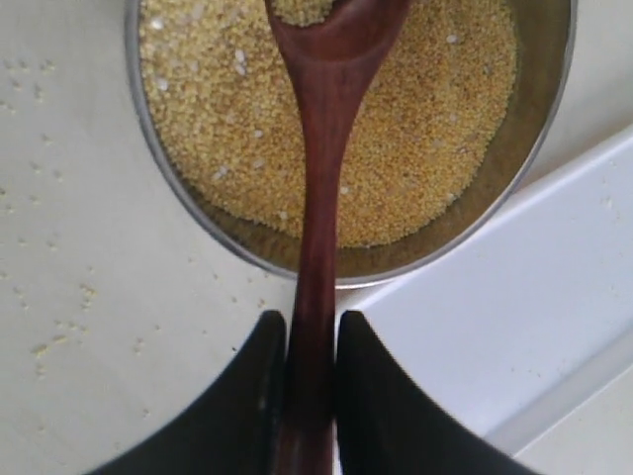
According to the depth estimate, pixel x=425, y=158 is 17 cm from the camera.
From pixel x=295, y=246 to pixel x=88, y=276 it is 8 cm.
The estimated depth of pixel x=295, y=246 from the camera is 16 cm.
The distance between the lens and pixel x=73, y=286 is 18 cm.
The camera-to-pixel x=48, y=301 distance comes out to 18 cm.
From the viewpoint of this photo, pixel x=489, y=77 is 17 cm away.
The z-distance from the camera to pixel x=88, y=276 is 19 cm.
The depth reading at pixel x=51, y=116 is 16 cm.
